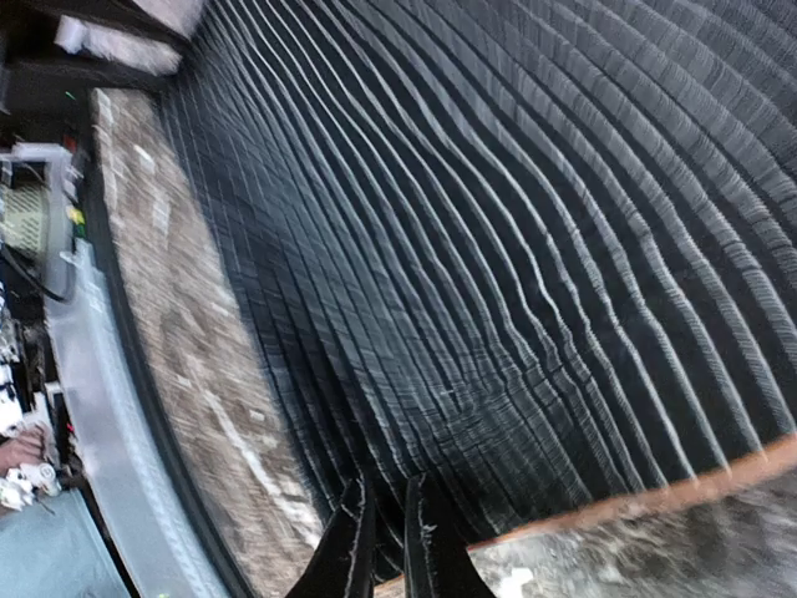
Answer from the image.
### Tell me how much farther the gripper must advance to line up with the striped cloth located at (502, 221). I need it in millimetres.
Roughly 26 millimetres.

### how much do we translate the arm in the plane at right angles to the fingers to target the striped cloth
I need it in millimetres.
Move the gripper 25 millimetres to the right and 64 millimetres up.

